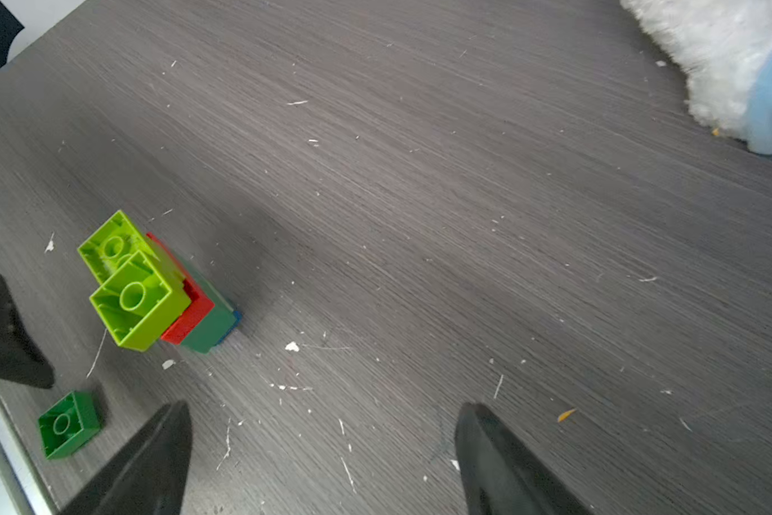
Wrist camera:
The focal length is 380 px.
Operator: Would you say the end effector should go up or down, in its camera view, to point directly at the white plush toy at (x=745, y=58)? Return JSON.
Robot: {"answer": "up"}
Operator: In the left-right direction, how far is the green toy block at (x=154, y=285) from the fingers, in cm? Return JSON. Count right as positive.
Robot: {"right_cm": -9.3}
Operator: How far must I push the gripper forward so the fingertips line up with the white plush toy at (x=745, y=58), in cm? Return JSON.
Robot: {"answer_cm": 22.2}
Operator: How big is the sideways gap from the hand to the white plush toy at (x=745, y=58), and which way, in cm? Return JSON. Count right as positive.
Robot: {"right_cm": 29.1}
Operator: Compute the distance along the gripper's forward axis from the finger tips to the green toy block at (x=154, y=285). In cm, please. Return JSON.
Robot: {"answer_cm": 9.6}
